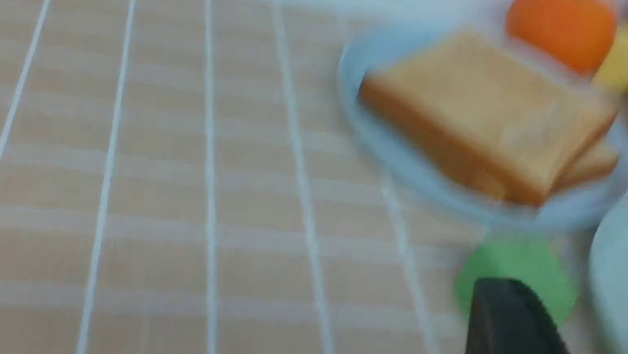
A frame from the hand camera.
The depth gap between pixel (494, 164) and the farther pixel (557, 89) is 5.8 centimetres.
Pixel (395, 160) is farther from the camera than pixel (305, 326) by 9.5 centimetres.
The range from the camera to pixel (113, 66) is 39.9 centimetres.
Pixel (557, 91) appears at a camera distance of 43.3 centimetres.
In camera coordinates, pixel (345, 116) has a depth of 42.2 centimetres.
